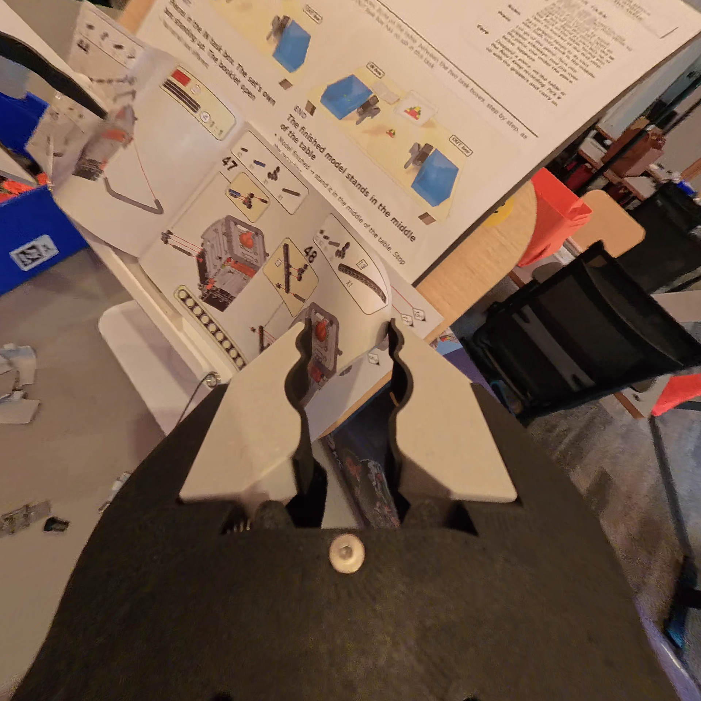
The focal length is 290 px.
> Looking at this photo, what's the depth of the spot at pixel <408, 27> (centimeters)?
The spot at pixel <408, 27> sits about 18.4 cm away.
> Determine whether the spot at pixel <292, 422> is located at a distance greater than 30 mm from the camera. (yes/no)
Yes.
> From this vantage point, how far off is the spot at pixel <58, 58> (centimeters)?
Its depth is about 17.6 cm.
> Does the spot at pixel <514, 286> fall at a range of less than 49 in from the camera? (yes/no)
No.
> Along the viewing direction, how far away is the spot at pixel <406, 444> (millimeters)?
It's about 73 mm away.
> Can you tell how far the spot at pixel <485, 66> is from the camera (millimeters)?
Looks like 178 mm.
